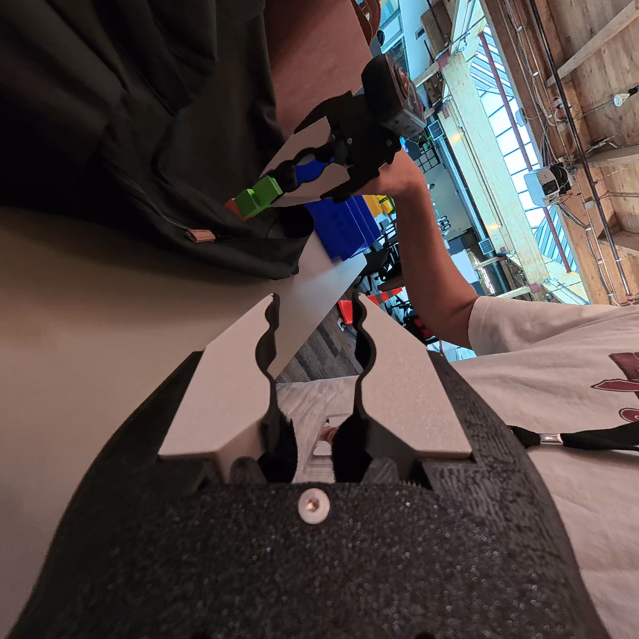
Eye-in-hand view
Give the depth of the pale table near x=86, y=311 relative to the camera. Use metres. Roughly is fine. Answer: 0.22 metres from the camera.
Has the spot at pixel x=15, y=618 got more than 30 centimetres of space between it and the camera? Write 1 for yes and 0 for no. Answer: 0
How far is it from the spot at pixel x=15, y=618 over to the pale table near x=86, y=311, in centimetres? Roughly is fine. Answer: Approximately 19 centimetres.
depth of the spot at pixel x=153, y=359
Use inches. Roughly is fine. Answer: Close to 10 inches.
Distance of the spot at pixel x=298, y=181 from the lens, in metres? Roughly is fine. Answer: I'd say 0.62 metres.
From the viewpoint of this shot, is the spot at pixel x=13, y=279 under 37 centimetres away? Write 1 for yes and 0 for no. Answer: 1
